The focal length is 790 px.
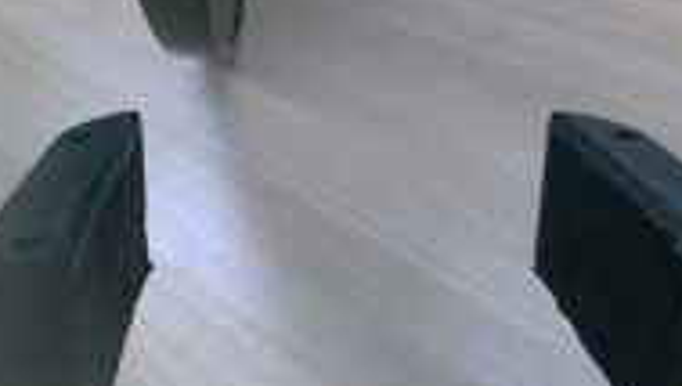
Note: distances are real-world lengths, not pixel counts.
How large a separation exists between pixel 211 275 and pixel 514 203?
0.215ft

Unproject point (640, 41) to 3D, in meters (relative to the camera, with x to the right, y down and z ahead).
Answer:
(0.069, -0.036, 0.186)

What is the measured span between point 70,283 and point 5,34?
17.2 cm

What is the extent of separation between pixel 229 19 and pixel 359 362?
7.8 centimetres

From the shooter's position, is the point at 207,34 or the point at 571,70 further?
the point at 571,70

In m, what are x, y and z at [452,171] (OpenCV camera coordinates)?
(0.024, -0.005, 0.174)

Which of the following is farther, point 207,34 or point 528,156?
point 528,156

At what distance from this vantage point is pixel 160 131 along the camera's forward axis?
7.46 inches

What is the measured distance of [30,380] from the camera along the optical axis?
6.8 cm

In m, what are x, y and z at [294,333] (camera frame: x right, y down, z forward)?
(-0.010, 0.028, 0.159)

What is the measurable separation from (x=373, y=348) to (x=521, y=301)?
1.18 inches

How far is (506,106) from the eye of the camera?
0.181 metres

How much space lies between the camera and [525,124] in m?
0.178

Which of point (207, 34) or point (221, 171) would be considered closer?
point (207, 34)

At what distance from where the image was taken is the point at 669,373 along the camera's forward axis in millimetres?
80

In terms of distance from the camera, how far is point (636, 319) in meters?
0.085

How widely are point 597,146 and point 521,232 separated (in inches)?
2.90

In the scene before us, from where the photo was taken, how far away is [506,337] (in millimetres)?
155

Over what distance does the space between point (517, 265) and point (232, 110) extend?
7.6 cm

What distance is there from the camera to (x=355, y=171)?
0.177 metres

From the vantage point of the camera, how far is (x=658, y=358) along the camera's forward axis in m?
0.081
